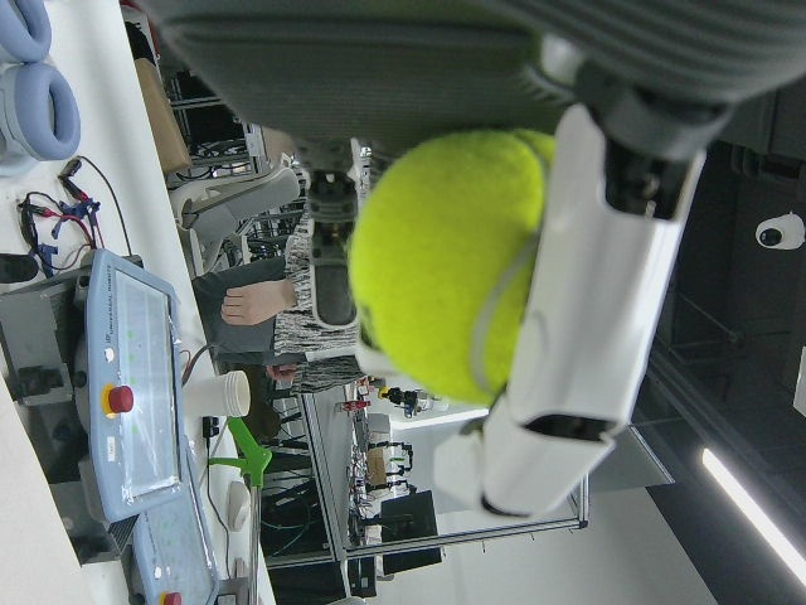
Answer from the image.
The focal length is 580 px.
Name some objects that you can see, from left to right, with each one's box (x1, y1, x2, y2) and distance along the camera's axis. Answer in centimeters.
- blue headphones: [0, 0, 81, 176]; 60.0 cm
- green clamp: [209, 417, 272, 488]; 118.1 cm

